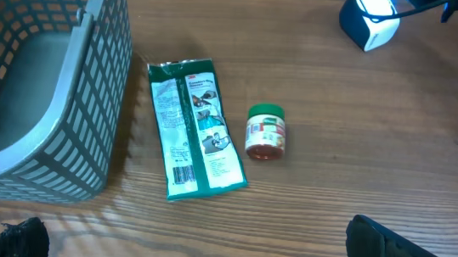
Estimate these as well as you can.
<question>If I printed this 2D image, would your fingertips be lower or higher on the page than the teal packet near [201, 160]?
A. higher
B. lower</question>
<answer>B.</answer>
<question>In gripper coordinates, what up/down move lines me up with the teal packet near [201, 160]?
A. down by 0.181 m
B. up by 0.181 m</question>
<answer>A.</answer>
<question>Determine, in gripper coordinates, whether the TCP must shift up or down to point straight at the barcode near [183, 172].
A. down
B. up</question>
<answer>A.</answer>
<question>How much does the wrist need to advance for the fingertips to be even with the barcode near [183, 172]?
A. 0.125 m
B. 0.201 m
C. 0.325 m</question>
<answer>C.</answer>
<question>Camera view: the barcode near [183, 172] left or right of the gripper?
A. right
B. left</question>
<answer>B.</answer>
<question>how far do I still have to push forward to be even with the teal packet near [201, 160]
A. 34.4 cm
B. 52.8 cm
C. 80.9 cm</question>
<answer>A.</answer>
